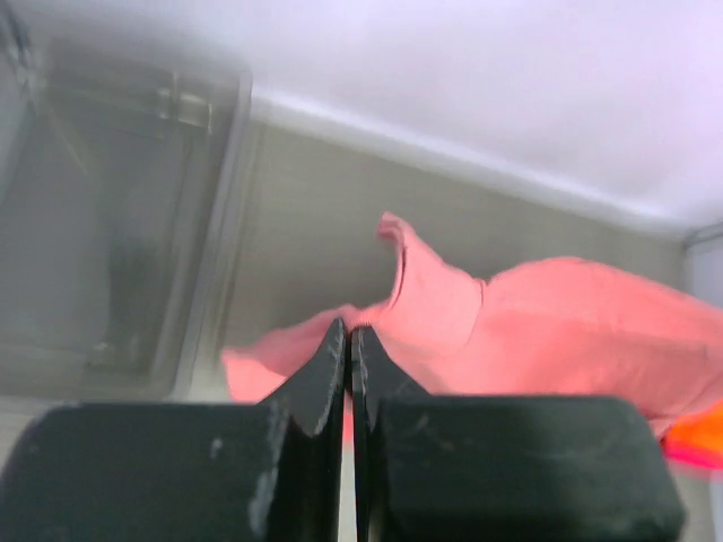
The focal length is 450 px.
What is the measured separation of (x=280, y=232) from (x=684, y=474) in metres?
0.789

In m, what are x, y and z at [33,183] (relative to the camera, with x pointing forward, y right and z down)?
(0.523, -0.393, -0.108)

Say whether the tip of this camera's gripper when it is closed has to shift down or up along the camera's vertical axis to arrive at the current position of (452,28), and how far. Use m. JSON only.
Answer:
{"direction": "up", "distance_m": 0.284}

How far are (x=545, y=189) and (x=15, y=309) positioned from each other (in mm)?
777

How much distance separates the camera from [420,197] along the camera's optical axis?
28.10 inches

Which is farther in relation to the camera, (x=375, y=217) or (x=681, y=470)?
(x=681, y=470)

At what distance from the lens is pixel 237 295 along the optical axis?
1.877 feet

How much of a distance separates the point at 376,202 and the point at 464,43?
0.847 ft

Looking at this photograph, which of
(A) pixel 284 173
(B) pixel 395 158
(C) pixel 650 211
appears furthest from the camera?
(C) pixel 650 211

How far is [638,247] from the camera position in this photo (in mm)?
866

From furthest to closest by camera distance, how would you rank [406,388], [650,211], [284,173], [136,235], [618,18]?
[650,211], [284,173], [136,235], [618,18], [406,388]

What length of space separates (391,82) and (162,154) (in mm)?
316

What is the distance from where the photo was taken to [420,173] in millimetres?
726

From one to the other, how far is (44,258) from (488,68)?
0.565 m

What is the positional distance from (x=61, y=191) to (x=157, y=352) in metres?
0.229

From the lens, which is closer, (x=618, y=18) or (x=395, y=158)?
(x=618, y=18)

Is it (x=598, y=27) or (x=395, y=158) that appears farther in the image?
(x=395, y=158)

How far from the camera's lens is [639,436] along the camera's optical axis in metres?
0.033

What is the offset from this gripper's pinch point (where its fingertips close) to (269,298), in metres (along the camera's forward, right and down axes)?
(0.436, -0.119, 0.015)

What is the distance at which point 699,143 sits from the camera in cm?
61.7

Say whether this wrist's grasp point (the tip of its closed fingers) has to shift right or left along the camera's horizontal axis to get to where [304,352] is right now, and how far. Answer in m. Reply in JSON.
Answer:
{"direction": "left", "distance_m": 0.019}

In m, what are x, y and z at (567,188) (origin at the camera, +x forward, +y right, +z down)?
(0.758, 0.353, -0.147)

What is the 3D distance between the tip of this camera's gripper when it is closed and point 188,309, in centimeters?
45.1

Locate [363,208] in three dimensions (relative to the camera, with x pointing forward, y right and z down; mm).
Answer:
(671, 1, -99)

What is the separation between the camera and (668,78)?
51.4cm

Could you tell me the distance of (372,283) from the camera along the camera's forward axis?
25.31 inches

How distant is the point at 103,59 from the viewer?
0.551 metres
